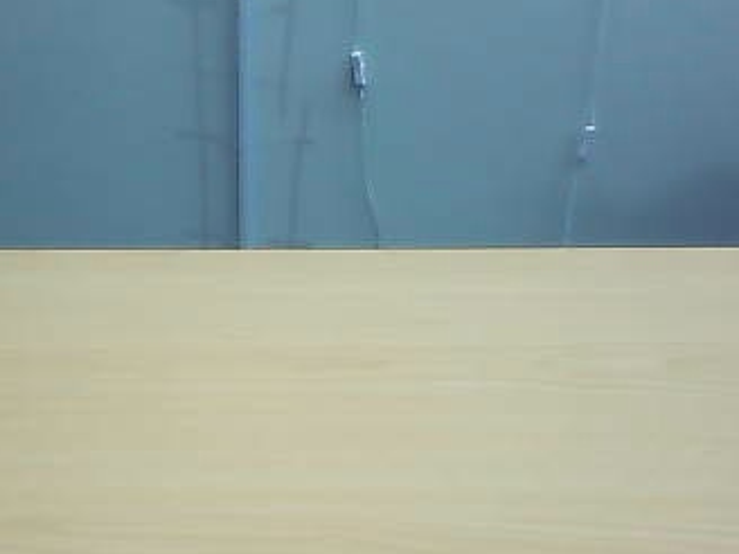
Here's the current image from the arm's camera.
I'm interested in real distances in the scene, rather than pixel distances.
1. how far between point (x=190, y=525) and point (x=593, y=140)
about 198 centimeters
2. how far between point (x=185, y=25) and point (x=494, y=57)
about 65 centimeters
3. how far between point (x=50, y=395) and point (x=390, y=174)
about 179 centimeters
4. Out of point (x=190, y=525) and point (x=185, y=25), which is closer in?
point (x=190, y=525)
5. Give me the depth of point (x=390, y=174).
about 227 centimeters
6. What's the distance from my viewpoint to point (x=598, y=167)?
about 230 centimeters
